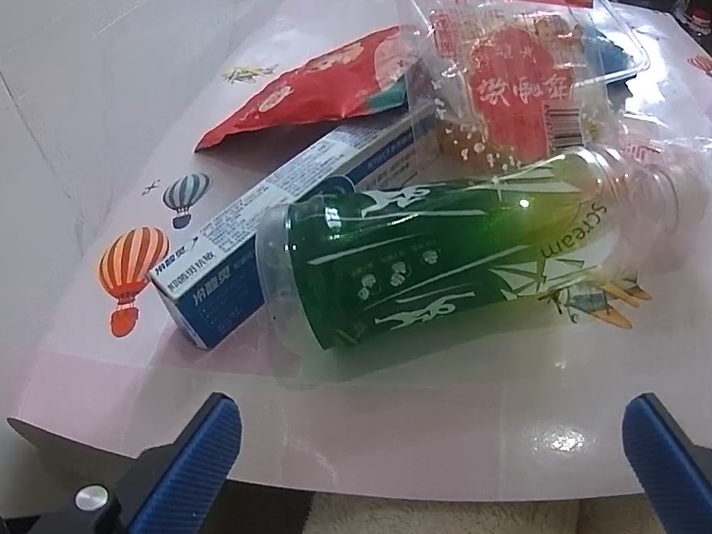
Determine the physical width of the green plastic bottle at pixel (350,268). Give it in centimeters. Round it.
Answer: 5 cm
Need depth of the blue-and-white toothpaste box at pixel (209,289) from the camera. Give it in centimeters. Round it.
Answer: 21 cm
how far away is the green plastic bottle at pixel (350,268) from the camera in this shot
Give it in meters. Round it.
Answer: 0.18 m
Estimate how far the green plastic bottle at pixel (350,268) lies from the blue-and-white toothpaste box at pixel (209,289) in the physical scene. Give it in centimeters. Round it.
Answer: 8 cm
